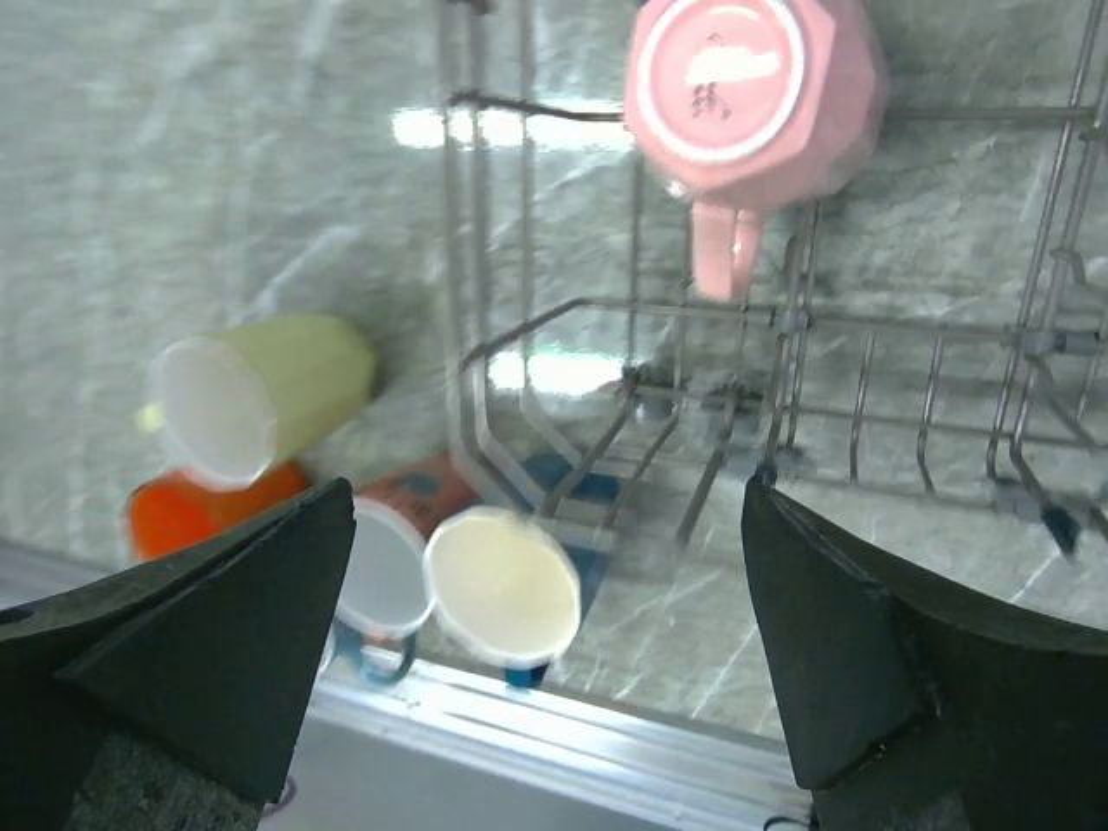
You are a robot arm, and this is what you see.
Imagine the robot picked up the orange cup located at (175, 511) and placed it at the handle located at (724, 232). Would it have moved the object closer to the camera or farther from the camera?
Closer.
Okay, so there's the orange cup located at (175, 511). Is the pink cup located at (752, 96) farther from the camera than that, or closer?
Closer.
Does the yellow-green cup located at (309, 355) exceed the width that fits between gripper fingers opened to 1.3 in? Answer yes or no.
Yes.
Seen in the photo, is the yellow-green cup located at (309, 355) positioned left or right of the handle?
Left.
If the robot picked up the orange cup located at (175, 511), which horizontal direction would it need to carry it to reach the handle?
Right.
